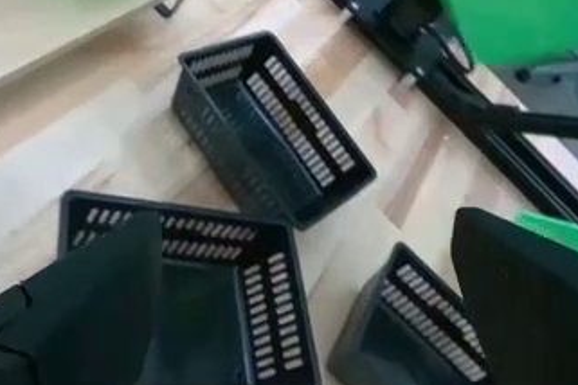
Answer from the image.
Operator: Could you tell me how far to the left or right the black slotted basket at (406, 360) is from the fingers? Round it.
Robot: Right: 4in
Operator: Vertical misalignment, gripper frame, to the black slotted basket at (406, 360): how much and which way? Round it.
Robot: Down: 11in
Operator: how far in front of the tool tip is the black slotted basket at (406, 360), along the approach
Round it.
Robot: 11in
